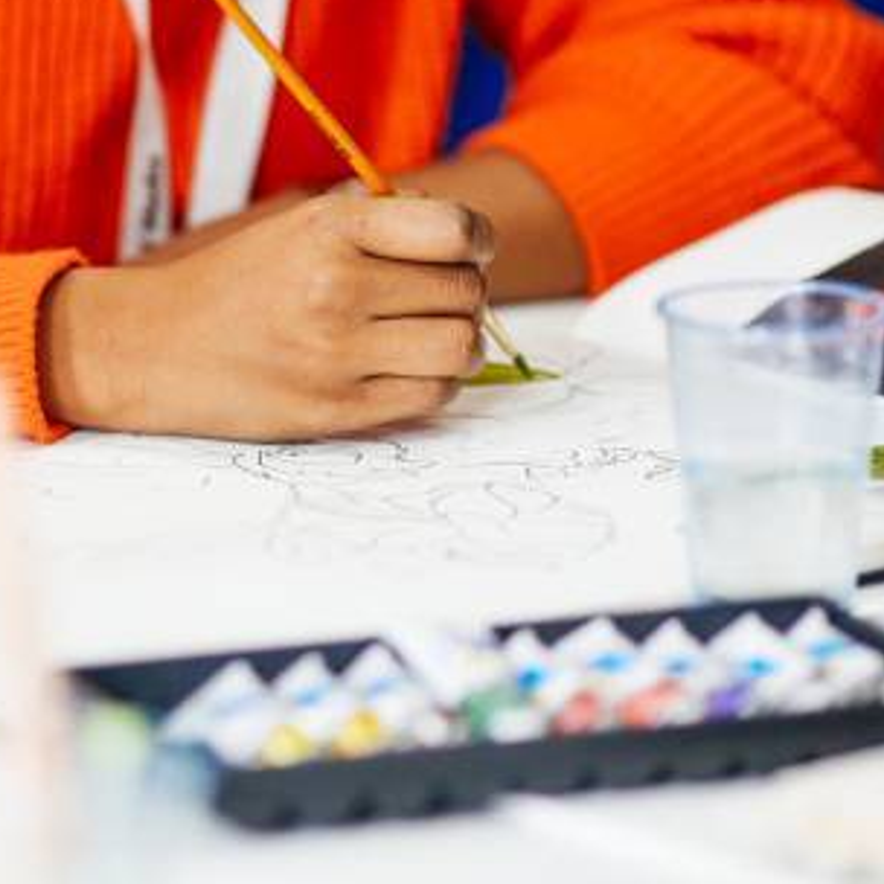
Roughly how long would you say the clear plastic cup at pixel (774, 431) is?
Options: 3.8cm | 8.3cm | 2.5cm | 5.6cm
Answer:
8.3cm
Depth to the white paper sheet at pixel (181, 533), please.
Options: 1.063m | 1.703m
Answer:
1.063m
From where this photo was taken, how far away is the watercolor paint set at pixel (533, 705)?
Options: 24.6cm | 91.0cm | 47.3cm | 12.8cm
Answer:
91.0cm
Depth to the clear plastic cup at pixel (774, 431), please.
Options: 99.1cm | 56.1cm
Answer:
99.1cm
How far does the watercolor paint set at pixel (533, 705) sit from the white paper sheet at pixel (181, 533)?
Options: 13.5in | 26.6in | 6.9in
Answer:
6.9in
